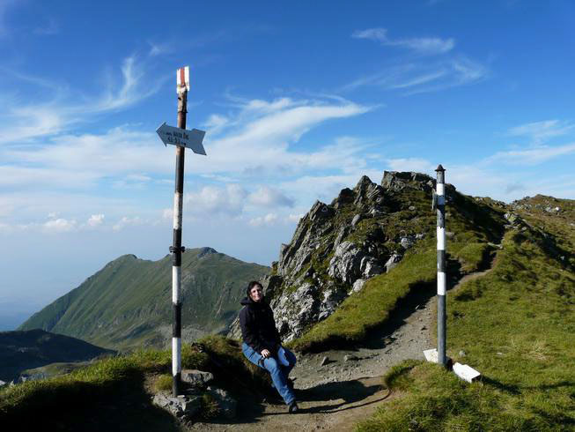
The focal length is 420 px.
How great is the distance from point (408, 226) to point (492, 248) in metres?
7.61

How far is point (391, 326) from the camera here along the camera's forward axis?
76.3 feet

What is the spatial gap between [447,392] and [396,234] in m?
28.8

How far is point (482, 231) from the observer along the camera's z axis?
42.2 metres

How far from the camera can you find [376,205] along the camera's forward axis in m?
45.7

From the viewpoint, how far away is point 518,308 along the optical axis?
78.2 feet

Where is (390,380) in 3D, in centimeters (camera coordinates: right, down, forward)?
(304, 485, 1230)

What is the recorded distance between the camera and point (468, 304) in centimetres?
2477

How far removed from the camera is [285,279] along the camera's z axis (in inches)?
1790

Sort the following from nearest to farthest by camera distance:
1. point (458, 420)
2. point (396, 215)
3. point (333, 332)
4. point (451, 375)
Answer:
point (458, 420)
point (451, 375)
point (333, 332)
point (396, 215)

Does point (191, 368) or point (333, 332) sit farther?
point (333, 332)

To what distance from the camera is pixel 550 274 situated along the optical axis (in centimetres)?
3112

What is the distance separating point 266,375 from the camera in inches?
551

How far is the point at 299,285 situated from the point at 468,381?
1072 inches

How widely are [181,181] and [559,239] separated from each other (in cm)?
5717

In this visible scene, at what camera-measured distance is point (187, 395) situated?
10.6 metres

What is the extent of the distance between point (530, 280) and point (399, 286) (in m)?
9.72

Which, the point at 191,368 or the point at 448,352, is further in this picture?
the point at 448,352

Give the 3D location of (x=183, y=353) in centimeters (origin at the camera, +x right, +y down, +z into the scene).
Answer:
(-324, 429, 1298)

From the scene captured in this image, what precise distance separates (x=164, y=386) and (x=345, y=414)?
4.83 metres

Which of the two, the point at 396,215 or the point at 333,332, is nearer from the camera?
the point at 333,332

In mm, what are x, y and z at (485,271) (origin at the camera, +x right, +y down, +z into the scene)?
(14509, 4030, 30500)

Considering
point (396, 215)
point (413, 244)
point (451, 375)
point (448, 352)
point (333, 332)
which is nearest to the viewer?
point (451, 375)
